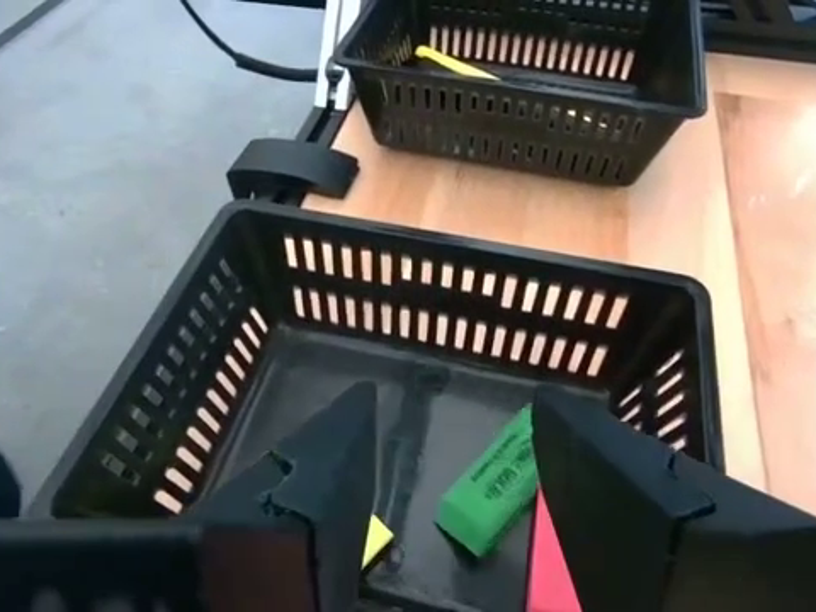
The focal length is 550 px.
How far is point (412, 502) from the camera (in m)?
0.181
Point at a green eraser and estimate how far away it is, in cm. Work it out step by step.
Position in the image: (485, 481)
Opposite edges: (476, 460), (530, 507)
Apparent size = sqrt((530 - 476)**2 + (507 - 460)**2) = 72 px
True size ~ 2.2 cm
Depth = focal length * true size / apparent size = 550 * 2.2 / 72 = 16.8 cm
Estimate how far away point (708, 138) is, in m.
0.290
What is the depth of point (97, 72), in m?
1.914
